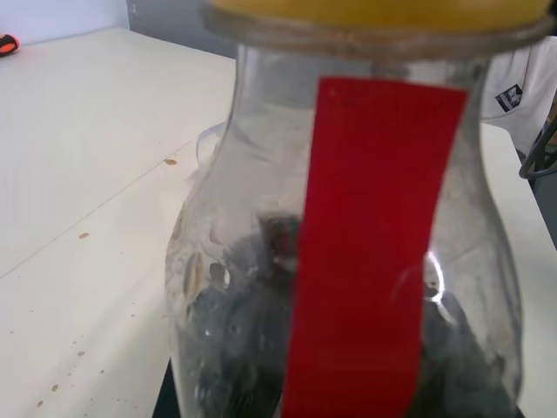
- What's the depth to the surface at [421, 392]? Tell me briefly.
- The depth is 0.068 m.
- How far into the scene is the surface at [305, 252], counting from the camera? Tell me briefly.
- Maybe 0.072 m.
- Out of the surface at [527, 334] and the surface at [543, 57], which is closer in? Tell me briefly.
- The surface at [527, 334], I think.
- Tell me the distance between the surface at [63, 279] and the surface at [389, 171]. Tell me briefly.
- Estimated: 0.230 m.
- Distance of the surface at [389, 171] from the lens? Tell me briefly.
- 0.069 m.
